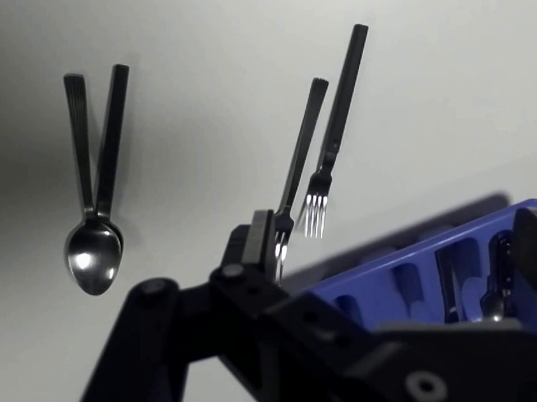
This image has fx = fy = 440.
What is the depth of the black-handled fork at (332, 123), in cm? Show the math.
True size: about 20.2 cm
Opposite edges: (308, 236), (354, 25)
Apparent size = sqrt((354 - 308)^2 + (236 - 25)^2) = 216 px
Depth = focal length * true size / apparent size = 440 * 20.2 / 216 = 41.1 cm
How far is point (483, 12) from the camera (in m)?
0.393
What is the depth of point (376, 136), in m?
0.412
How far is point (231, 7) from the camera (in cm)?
33.9
